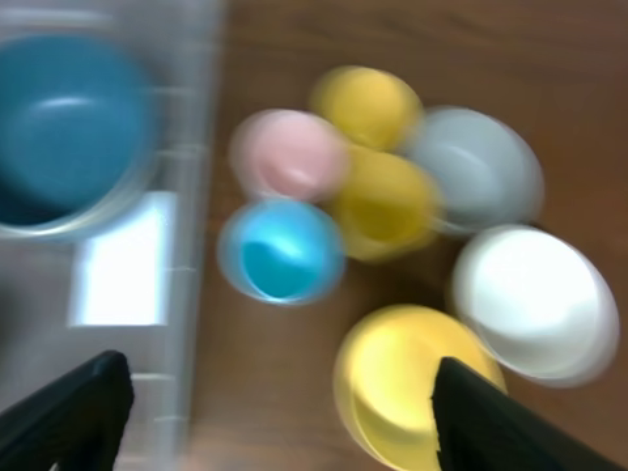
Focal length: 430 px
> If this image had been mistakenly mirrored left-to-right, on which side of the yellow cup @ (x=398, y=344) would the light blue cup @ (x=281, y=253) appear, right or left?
right
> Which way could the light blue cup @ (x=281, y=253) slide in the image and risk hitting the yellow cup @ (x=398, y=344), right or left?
right
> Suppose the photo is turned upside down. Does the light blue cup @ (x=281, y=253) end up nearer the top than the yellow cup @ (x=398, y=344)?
no
